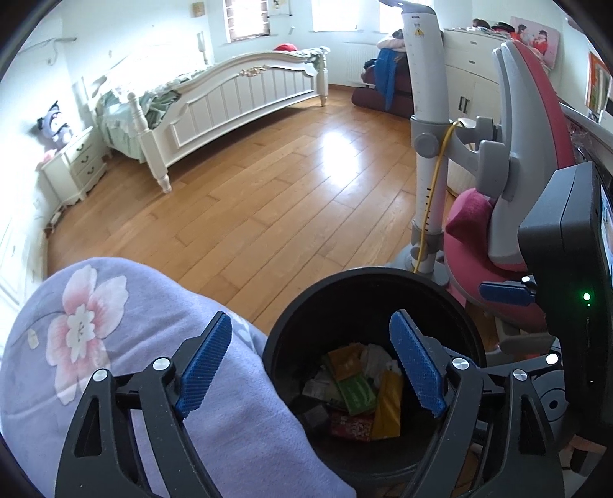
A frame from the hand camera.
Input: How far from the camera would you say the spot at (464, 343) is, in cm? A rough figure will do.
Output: The depth is 25 centimetres.
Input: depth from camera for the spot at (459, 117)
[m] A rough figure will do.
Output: Looks like 1.45 metres.
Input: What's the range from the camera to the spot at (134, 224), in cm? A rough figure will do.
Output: Its depth is about 112 centimetres.
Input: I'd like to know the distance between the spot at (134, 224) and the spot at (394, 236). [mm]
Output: About 1404 millimetres.
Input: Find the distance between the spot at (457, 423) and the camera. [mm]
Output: That's 44 millimetres.
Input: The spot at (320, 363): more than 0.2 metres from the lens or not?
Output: Yes
